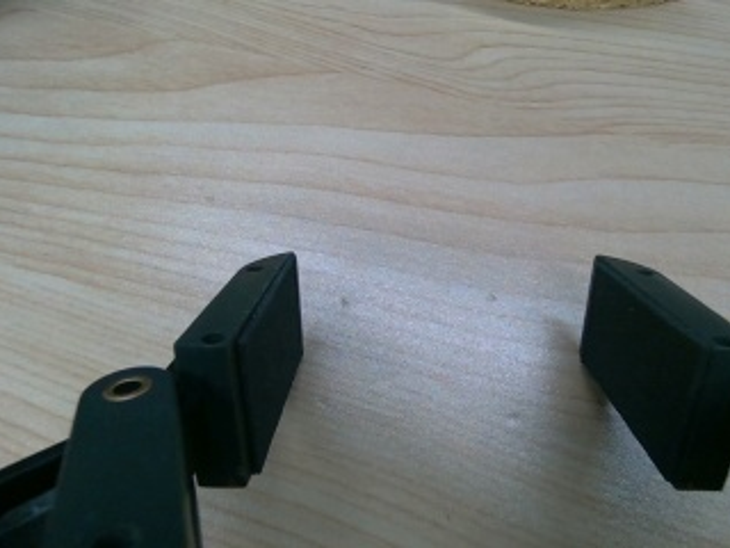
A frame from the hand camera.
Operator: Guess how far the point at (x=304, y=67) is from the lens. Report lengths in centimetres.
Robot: 15.2cm
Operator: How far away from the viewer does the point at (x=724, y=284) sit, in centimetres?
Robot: 10.9cm
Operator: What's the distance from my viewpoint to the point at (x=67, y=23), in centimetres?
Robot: 16.7cm
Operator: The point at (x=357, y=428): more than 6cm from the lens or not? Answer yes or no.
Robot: Yes
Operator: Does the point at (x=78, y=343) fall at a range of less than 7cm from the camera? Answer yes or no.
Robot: No
